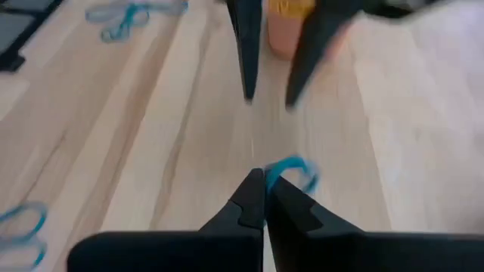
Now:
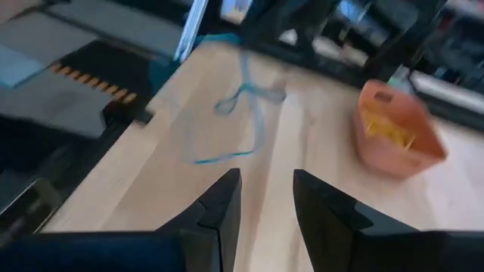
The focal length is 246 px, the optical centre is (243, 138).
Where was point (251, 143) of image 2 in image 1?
[137, 63]
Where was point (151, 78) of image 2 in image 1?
[25, 24]
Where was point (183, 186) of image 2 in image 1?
[52, 120]
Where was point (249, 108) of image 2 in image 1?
[140, 28]
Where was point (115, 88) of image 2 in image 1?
out of view
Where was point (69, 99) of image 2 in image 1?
out of view
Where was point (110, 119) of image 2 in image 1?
out of view
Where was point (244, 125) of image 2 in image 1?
[131, 46]
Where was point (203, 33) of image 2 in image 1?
out of view
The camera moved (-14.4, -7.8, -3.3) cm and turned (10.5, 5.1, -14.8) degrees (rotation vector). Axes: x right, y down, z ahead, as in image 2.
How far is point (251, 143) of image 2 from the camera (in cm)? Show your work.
In image 1: (137, 63)
Lens distortion: small
Corrected for the turn = (137, 63) rotated by (-10.5, -5.1, 14.8) degrees = (133, 81)
Parallax in x = 133 - 251 = -118 px
Pixels from centre = 133 - 243 = -110 px
Depth = (focal length * move right - pixels from centre * move ahead) / parallax = (246 * (-14.4) - (-110) * (-3.3)) / (-118) = (-3542.4 - 363) / (-118) = -3905.4 / (-118) = 33.1 cm
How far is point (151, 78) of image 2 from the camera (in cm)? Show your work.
In image 1: (25, 24)
Lens distortion: small
Corrected for the turn = (25, 24) rotated by (-10.5, -5.1, 14.8) degrees = (36, 15)
Parallax in x = 36 - 151 = -115 px
Pixels from centre = 36 - 243 = -207 px
Depth = (focal length * move right - pixels from centre * move ahead) / parallax = (246 * (-14.4) - (-207) * (-3.3)) / (-115) = (-3542.4 - 683.1) / (-115) = -4225.5 / (-115) = 36.7 cm
